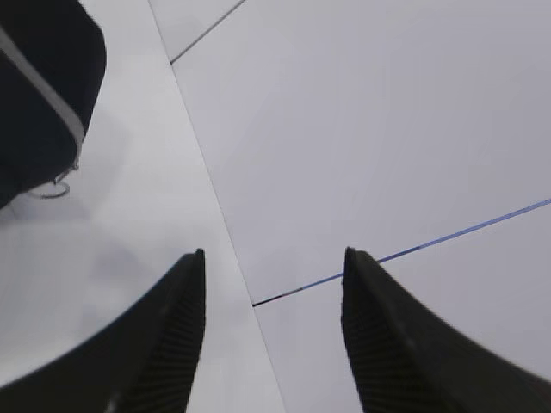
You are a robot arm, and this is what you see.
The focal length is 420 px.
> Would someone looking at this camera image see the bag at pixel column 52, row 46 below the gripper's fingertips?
No.
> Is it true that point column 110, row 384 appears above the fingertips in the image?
No.
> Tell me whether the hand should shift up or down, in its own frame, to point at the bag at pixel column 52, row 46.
Up.
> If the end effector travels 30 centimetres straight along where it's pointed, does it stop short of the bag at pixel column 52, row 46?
No.
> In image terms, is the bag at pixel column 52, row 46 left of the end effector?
Yes.
